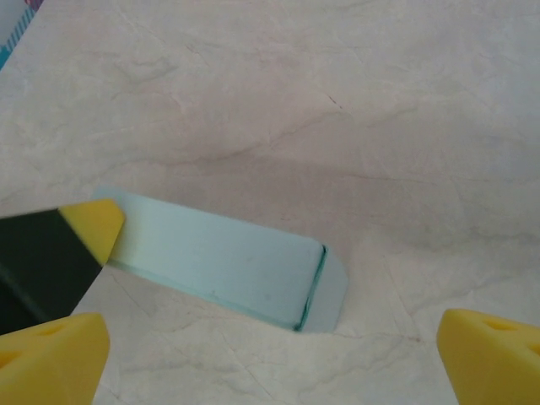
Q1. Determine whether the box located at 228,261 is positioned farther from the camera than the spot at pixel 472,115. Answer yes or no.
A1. no

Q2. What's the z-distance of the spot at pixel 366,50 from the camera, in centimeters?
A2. 29.9 centimeters

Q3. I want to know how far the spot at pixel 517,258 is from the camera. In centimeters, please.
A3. 21.1 centimeters

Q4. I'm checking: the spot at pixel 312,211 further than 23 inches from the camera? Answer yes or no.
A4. no

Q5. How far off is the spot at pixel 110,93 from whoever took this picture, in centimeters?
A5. 39.6 centimeters

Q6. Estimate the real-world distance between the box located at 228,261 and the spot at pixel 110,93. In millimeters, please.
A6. 330 millimeters

